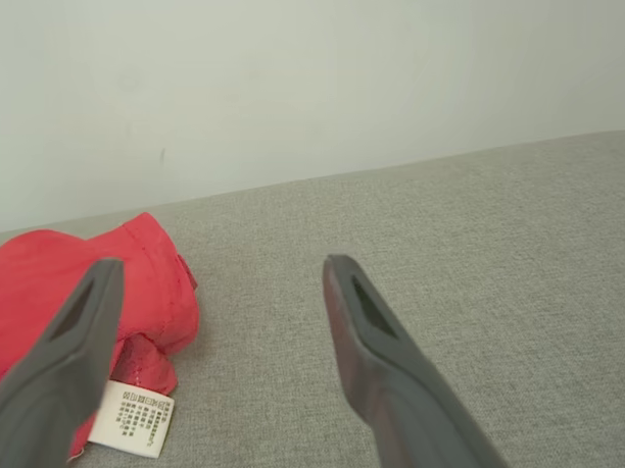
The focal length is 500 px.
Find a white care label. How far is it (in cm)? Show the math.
Location: (133, 415)
Edge pixels: (123, 451), (141, 388)
Span in the image = sqrt((141 - 123)^2 + (451 - 388)^2) = 66 px
Physical span: about 2.7 cm
Distance = focal length * physical span / span in the image = 500 * 2.7 / 66 = 20.5 cm
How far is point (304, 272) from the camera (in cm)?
30.0
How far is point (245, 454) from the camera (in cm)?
20.2
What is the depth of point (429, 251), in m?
0.30
